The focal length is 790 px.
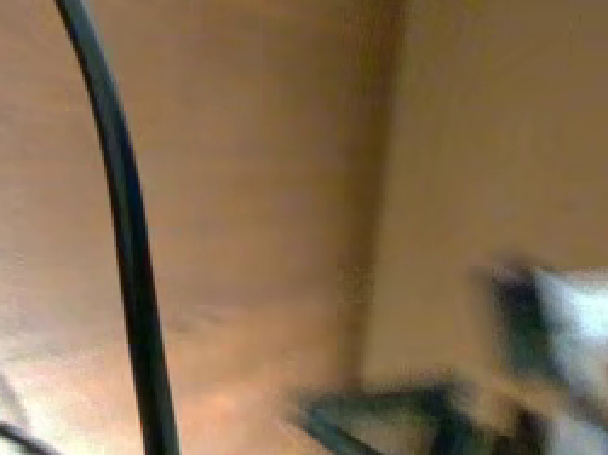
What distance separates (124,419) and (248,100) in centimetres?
29.2

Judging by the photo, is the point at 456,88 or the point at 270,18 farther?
the point at 456,88

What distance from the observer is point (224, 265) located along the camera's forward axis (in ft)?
2.291

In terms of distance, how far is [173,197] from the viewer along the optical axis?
615mm

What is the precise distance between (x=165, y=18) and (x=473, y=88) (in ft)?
1.618

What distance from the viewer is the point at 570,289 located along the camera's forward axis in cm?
28.8

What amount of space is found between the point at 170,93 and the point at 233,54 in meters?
0.091

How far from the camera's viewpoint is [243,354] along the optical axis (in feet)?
2.476

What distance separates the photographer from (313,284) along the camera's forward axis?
2.860ft

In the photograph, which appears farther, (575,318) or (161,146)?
(161,146)

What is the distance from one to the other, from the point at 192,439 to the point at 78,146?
307mm

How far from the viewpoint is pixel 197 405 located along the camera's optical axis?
2.267 feet

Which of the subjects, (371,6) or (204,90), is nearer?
(204,90)

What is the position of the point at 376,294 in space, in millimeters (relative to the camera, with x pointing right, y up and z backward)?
(88, -85, -1029)

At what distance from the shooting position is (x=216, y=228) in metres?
0.677

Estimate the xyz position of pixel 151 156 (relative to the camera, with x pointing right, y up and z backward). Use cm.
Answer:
(-11.6, 5.4, -58.2)

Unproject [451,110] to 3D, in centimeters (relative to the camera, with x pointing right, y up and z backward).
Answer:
(17.1, 14.0, -98.0)

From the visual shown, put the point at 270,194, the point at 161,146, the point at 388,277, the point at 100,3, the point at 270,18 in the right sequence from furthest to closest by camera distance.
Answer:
the point at 388,277, the point at 270,194, the point at 270,18, the point at 161,146, the point at 100,3

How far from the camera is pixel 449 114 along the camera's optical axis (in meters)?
0.981

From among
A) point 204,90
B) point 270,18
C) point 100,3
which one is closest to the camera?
point 100,3

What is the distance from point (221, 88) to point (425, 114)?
402 millimetres

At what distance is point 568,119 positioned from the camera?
925 mm

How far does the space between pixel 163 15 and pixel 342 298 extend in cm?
46.9
